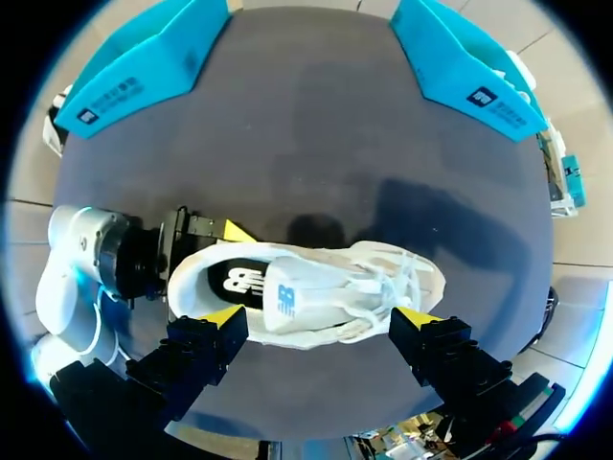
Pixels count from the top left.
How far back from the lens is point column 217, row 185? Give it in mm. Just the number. 229
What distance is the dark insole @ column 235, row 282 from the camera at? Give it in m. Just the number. 0.194
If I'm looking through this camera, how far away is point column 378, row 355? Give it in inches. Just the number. 10.0
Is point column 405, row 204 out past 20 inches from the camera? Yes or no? no
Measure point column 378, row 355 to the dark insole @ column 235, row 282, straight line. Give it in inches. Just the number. 8.9
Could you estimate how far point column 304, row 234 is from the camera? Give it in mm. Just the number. 242
